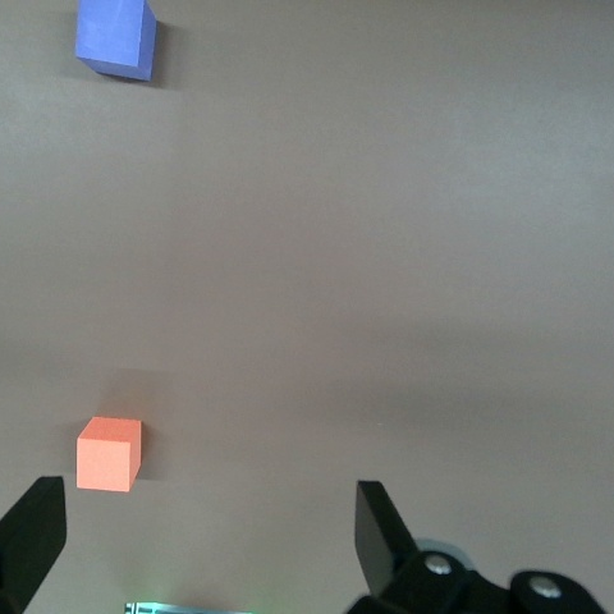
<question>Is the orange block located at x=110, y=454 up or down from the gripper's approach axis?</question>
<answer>Move the gripper down.</answer>
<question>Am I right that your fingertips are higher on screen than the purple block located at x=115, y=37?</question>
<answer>No.</answer>
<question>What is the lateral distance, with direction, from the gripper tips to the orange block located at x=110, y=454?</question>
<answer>14.1 cm left, approximately.</answer>
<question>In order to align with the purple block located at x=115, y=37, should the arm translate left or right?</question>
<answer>Should be left.</answer>
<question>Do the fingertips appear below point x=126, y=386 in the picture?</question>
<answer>Yes.</answer>
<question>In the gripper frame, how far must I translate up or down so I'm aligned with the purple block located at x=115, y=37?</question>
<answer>27.7 cm up in the tool frame.</answer>
